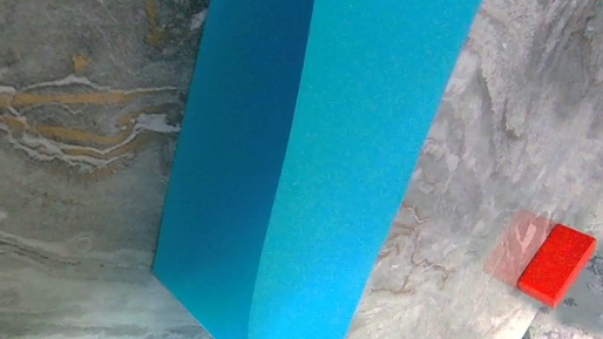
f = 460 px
Q1. how long the red block @ <567, 250> in real life
Measure in inches.
A1. 2.4

